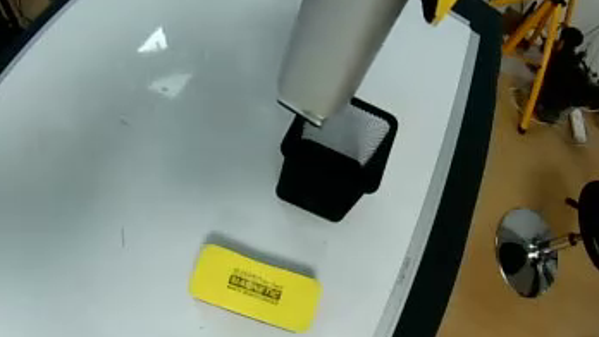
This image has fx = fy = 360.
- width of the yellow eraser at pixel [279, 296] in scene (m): 0.05
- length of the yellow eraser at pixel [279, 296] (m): 0.11
